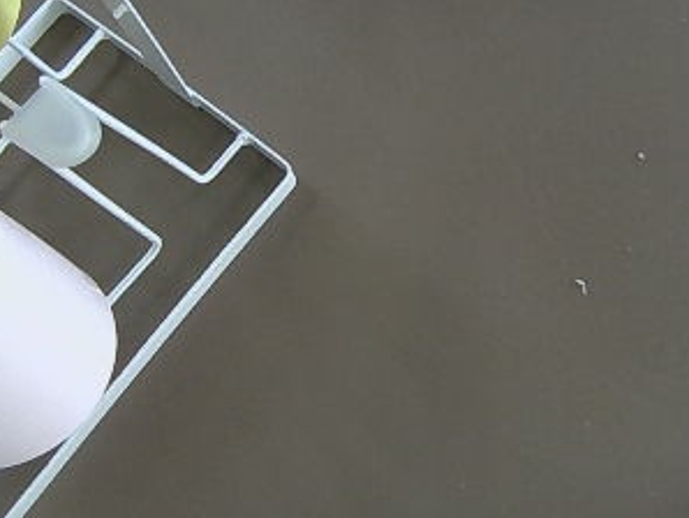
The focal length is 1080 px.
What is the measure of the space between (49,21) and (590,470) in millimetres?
298

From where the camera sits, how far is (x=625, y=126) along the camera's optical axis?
17.91 inches

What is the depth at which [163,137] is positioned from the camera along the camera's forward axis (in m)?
0.469

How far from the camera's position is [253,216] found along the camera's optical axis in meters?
0.458

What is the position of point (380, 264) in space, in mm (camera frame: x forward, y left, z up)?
(452, -15, -2)

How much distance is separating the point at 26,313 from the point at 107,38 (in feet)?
0.640

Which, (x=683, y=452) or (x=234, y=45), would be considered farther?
(x=234, y=45)

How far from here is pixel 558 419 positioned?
0.433m

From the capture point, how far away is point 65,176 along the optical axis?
18.30 inches

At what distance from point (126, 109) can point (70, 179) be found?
38 millimetres

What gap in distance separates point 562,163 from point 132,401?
0.664ft

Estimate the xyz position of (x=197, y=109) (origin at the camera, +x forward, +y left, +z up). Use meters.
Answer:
(0.470, 0.062, 0.064)

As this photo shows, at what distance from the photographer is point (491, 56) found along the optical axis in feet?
1.528

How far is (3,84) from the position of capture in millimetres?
481

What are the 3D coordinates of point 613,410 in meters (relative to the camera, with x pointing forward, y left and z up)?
(0.432, -0.109, -0.062)

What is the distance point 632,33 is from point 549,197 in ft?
0.279

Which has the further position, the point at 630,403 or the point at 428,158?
the point at 428,158

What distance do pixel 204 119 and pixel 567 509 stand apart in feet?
0.729

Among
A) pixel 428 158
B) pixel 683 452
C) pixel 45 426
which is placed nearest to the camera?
pixel 45 426

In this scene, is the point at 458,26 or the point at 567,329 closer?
the point at 567,329

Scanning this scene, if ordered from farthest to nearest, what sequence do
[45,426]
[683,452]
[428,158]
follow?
[428,158] → [683,452] → [45,426]

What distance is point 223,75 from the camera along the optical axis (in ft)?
1.554

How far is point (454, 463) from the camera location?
0.433 m
